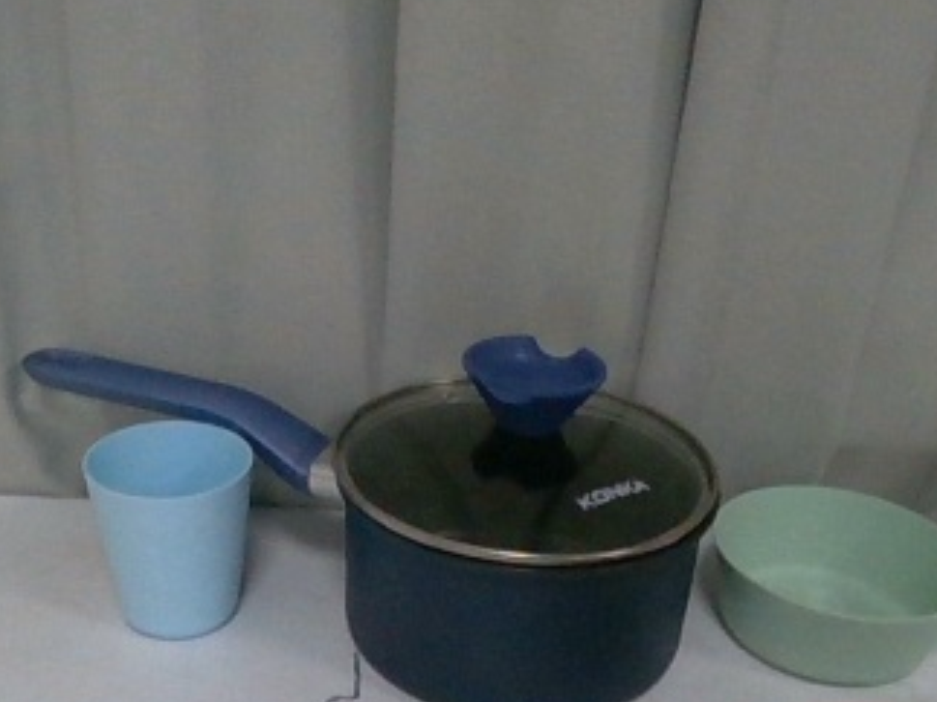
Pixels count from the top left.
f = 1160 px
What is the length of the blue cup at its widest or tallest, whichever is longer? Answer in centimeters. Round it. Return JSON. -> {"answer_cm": 10}
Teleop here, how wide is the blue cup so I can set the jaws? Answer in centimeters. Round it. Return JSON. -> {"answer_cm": 6}
